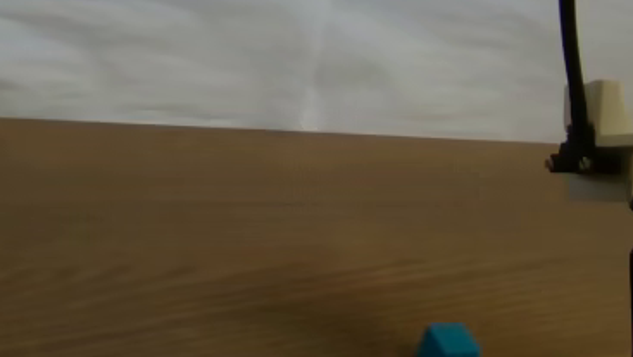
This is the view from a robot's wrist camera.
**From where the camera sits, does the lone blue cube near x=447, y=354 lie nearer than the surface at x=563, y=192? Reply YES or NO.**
YES

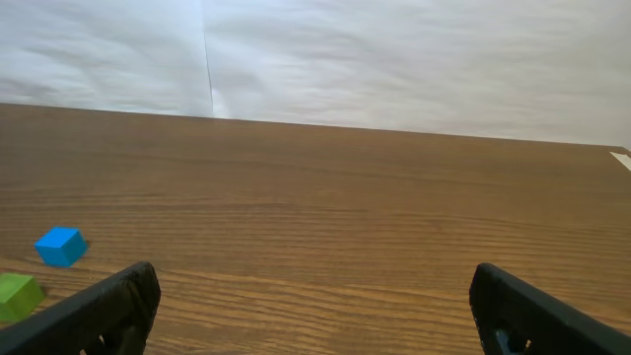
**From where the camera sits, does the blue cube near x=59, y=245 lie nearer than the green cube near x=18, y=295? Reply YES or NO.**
NO

